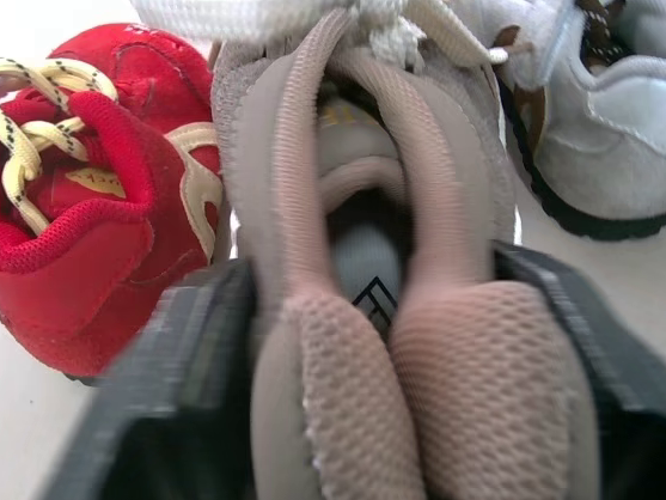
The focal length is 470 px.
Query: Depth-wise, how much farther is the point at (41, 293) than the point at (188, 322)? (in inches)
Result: Relative to the point at (188, 322), the point at (41, 293) is further back by 1.7 in.
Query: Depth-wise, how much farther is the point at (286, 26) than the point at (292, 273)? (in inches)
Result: Relative to the point at (292, 273), the point at (286, 26) is further back by 1.1 in.
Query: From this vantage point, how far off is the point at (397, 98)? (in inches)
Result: The distance between the lens and the point at (397, 98) is 3.4 in.
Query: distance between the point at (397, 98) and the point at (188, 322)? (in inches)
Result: From the point at (397, 98) to the point at (188, 322) it is 2.1 in.
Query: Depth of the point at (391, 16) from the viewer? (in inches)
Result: By my estimate, the point at (391, 16) is 3.9 in from the camera.
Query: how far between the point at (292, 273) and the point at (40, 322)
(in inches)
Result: As the crow flies, the point at (292, 273) to the point at (40, 322) is 3.2 in.
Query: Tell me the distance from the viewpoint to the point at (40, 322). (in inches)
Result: The distance between the lens and the point at (40, 322) is 4.5 in.
